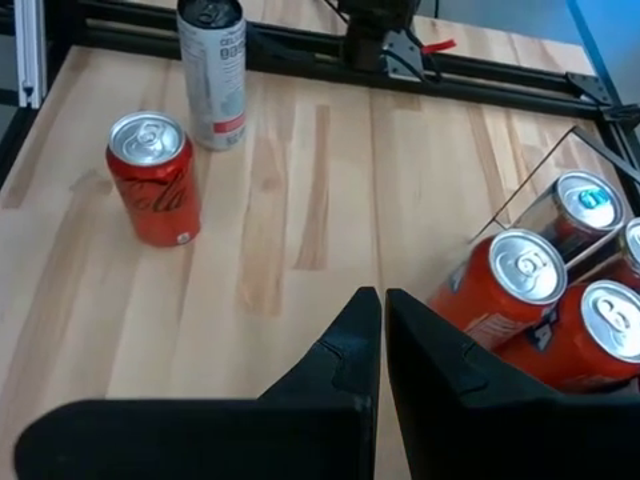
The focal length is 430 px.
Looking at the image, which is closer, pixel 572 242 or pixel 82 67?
pixel 572 242

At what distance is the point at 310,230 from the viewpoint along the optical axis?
1.508 feet

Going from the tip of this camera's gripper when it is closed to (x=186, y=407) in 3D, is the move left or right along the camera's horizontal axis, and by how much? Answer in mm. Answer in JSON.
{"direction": "left", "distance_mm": 29}

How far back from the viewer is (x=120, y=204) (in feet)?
1.452

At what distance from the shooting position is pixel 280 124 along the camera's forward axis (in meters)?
0.528

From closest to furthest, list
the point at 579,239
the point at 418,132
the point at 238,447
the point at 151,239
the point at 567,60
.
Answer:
the point at 238,447
the point at 579,239
the point at 151,239
the point at 418,132
the point at 567,60

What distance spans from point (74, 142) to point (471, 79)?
0.527 meters

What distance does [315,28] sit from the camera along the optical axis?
24.83 inches

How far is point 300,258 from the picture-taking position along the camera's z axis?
17.38 inches

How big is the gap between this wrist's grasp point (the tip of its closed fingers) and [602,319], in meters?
0.223

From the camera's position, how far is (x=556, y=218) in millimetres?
294

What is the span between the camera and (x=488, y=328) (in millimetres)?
289

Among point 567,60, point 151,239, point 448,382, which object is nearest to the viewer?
point 448,382

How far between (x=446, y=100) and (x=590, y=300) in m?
0.404

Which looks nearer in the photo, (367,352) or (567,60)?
(367,352)

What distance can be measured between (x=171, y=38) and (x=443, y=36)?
40.6cm

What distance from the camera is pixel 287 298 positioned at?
41.8 cm

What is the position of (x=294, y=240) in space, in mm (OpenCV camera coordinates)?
(-26, 0, 450)

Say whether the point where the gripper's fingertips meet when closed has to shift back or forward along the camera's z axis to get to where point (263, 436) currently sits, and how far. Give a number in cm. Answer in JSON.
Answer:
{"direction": "back", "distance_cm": 7.4}

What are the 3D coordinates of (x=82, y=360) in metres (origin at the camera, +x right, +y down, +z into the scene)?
(-0.194, 0.099, 0.366)

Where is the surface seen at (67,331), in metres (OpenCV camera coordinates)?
(-0.211, 0.077, 0.376)

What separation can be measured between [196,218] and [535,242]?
0.949 feet

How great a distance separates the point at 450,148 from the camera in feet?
1.799

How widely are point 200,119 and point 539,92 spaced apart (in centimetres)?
47.8

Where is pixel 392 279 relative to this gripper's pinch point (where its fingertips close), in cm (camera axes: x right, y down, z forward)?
(5.8, 2.3, 33.5)

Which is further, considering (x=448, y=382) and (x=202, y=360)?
(x=202, y=360)

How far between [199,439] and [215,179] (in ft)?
1.505
